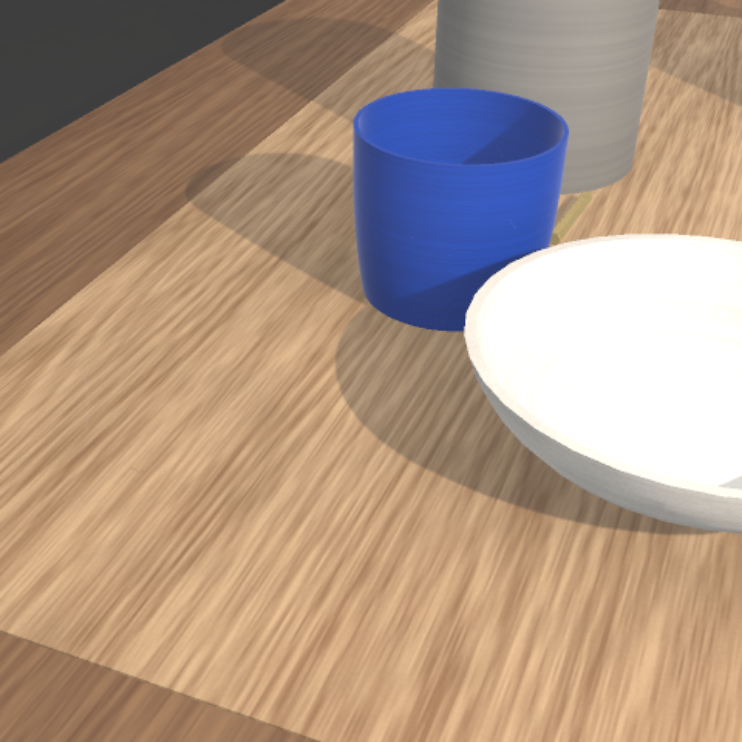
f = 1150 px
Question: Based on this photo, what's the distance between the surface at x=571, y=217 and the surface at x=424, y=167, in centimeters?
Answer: 10.5

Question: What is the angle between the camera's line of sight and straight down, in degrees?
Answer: 57

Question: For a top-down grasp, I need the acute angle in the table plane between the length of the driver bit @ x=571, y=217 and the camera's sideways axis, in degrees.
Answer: 65

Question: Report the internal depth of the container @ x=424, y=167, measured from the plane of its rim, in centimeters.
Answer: 5.1

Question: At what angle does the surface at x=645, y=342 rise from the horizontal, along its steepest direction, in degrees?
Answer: 30

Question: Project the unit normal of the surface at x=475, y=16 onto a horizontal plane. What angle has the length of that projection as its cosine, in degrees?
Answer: 0

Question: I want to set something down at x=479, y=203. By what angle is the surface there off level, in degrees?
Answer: 89

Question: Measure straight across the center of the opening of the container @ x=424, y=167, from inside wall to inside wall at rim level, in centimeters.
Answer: 6.0

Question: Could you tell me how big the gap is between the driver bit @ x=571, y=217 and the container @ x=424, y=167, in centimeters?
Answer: 2.0

